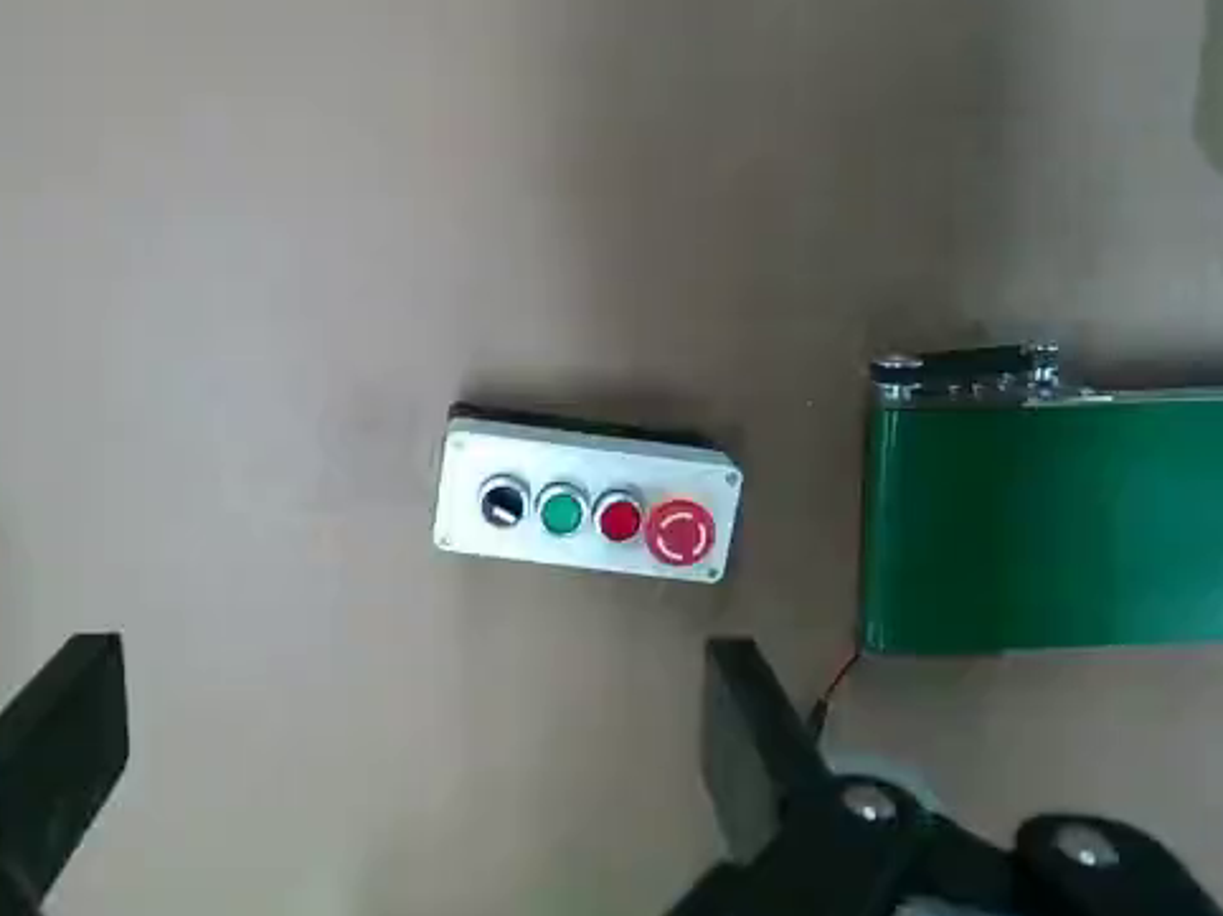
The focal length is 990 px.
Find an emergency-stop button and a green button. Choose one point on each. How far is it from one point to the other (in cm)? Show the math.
Emergency-stop button: at (681, 534), depth ≈ 54.6 cm
Green button: at (562, 508), depth ≈ 55.2 cm
Offset across the image ≈ 6.7 cm
Depth offset = 55.2 - 54.6 = 0.6 cm
Total distance = √(offset across the image² + depth offset²) = √(6.7² + 0.6²) = 6.7 cm
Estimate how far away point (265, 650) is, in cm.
64.5
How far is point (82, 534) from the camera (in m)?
0.63
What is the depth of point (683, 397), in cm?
62.1
